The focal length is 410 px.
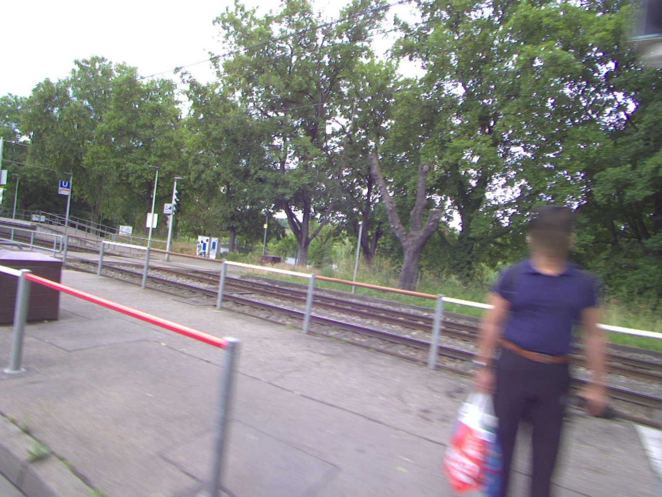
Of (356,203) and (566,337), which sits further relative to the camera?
(356,203)

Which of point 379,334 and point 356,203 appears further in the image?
point 356,203

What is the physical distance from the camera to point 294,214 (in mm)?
22212

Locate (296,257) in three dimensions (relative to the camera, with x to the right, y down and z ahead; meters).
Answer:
(-1.97, 0.51, 23.35)

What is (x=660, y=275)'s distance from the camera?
1467 cm

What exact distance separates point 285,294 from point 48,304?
943 centimetres

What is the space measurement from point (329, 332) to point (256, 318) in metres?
1.53

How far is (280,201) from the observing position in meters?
20.7

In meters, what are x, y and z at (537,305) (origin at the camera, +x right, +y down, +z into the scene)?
(1.10, 0.29, 2.20)

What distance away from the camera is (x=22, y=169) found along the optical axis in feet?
141

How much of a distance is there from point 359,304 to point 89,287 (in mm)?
7428

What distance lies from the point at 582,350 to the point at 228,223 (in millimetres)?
25682

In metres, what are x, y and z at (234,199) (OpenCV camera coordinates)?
(-6.30, -3.02, 26.48)

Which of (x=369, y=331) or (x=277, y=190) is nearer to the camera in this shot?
(x=369, y=331)

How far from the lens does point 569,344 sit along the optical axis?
2109 mm

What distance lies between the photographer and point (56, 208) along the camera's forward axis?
174 ft

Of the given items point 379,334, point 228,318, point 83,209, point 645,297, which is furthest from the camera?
point 83,209

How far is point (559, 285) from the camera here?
2197 mm

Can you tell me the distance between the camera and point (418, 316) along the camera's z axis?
38.4 feet

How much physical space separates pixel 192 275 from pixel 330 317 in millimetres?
8872

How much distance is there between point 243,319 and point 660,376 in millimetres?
7548

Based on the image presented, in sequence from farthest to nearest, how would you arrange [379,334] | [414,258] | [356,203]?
[356,203] > [414,258] > [379,334]

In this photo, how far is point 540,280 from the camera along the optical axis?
224cm
